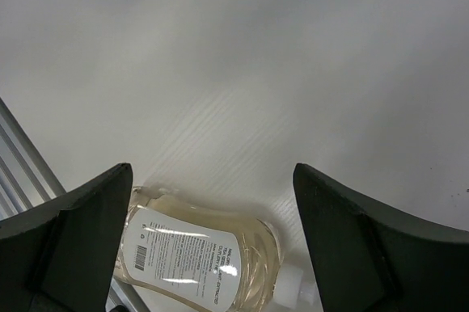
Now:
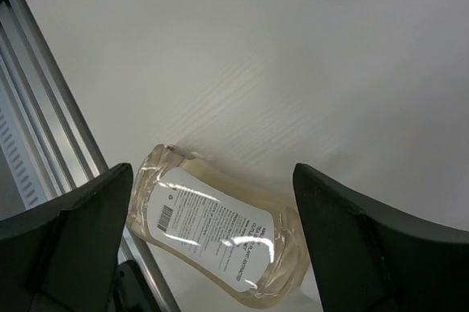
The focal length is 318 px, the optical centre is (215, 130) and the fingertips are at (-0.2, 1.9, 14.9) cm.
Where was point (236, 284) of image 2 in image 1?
[215, 308]
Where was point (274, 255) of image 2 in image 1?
[243, 274]
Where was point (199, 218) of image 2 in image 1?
[171, 251]
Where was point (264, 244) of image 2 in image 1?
[232, 264]
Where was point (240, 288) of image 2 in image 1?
[219, 311]
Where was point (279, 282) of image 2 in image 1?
[254, 298]
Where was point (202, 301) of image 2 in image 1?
out of view
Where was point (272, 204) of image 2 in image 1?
[236, 225]
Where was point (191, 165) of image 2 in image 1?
[158, 203]
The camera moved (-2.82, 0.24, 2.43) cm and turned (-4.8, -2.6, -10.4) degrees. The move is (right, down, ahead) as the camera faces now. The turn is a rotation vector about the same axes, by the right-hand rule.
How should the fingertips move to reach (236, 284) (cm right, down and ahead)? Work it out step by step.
Match in image 1: (215, 308)
Lens distortion: small
With the camera's turn undone = (215, 308) rotated by (4.8, 2.6, 10.4) degrees = (201, 273)
Shift in x = 201 - 236 = -35 px
Pixels from centre = 201 - 215 = -14 px
Depth = (focal length * move right - pixels from centre * move ahead) / shift = (318 * (-2.82) - (-14) * 2.43) / (-35) = (-896.76 - (-34.02)) / (-35) = -862.74 / (-35) = 24.6 cm
Right of the camera ~ 1.7 cm
Down from the camera ~ 12.1 cm
From the fingertips = (right, down, depth) - fingertips = (1.7, 12.1, 24.6) - (-0.2, 1.9, 14.9) = (1.9, 10.2, 9.7) cm
Would the fingertips close on that exact spot? no
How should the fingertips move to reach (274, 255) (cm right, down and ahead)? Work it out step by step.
Match in image 1: (243, 274)
Lens distortion: small
With the camera's turn undone = (243, 274) rotated by (4.8, 2.6, 10.4) degrees = (233, 247)
Shift in x = 233 - 274 = -41 px
Pixels from centre = 233 - 215 = 18 px
Depth = (focal length * move right - pixels from centre * move ahead) / shift = (318 * (-2.82) - 18 * 2.43) / (-41) = (-896.76 - 43.74) / (-41) = -940.5 / (-41) = 22.9 cm
Right of the camera ~ 4.3 cm
Down from the camera ~ 9.2 cm
From the fingertips = (right, down, depth) - fingertips = (4.3, 9.2, 22.9) - (-0.2, 1.9, 14.9) = (4.5, 7.3, 8.0) cm
Would the fingertips close on that exact spot? no
